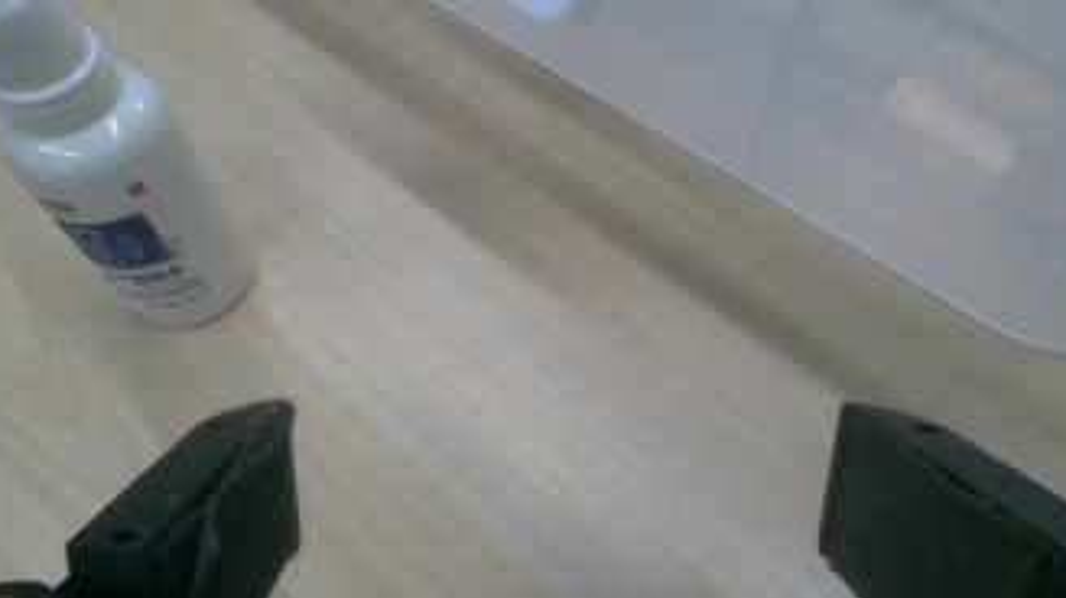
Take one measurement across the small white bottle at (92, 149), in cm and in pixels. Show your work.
Real span ≈ 2.8 cm
Opposite edges: (28, 187), (166, 107)
Span in the image = sqrt((166 - 28)^2 + (187 - 107)^2) = 160 px
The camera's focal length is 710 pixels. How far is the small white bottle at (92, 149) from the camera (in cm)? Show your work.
Depth = focal length * real span / span in the image = 710 * 2.8 / 160 = 12.4 cm
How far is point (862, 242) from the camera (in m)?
0.167
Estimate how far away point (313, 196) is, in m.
0.181
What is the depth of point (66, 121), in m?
0.117
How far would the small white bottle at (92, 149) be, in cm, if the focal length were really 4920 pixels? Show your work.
Depth = focal length * real span / span in the image = 4920 * 2.8 / 160 = 86.1 cm
